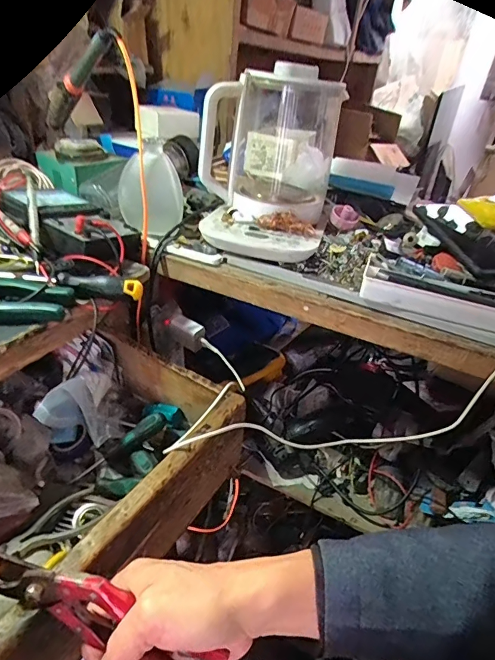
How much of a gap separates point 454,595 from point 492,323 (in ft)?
0.920

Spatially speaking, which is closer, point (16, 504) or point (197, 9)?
point (16, 504)

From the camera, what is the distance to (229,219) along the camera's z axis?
0.606m

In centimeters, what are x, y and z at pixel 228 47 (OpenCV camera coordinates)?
(-4.2, -61.5, 92.9)

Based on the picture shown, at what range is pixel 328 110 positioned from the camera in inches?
23.06

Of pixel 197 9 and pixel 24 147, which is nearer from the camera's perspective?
pixel 24 147

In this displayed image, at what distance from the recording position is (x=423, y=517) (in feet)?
2.203

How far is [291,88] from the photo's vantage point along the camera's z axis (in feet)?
1.759

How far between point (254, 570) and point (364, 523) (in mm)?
461

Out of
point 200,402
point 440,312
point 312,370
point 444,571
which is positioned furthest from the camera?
point 312,370

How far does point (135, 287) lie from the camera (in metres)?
0.490

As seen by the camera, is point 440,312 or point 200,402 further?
point 200,402

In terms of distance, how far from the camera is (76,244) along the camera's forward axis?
0.521 meters

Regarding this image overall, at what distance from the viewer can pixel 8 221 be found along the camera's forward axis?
1.683 ft

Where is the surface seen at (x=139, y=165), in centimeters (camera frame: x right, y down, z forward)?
(-14.7, -22.3, 57.8)

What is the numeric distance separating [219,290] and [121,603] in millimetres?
375

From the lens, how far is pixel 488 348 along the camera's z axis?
1.505ft

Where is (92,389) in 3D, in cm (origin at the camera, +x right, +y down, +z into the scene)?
(-18.1, 7.0, 49.8)

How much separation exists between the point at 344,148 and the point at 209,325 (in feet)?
3.623

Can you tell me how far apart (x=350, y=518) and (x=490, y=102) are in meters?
1.947

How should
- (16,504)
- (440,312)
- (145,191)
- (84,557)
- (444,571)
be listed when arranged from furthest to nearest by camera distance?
(145,191), (440,312), (16,504), (84,557), (444,571)

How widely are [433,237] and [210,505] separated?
70.6cm

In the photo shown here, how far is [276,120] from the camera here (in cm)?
58.7
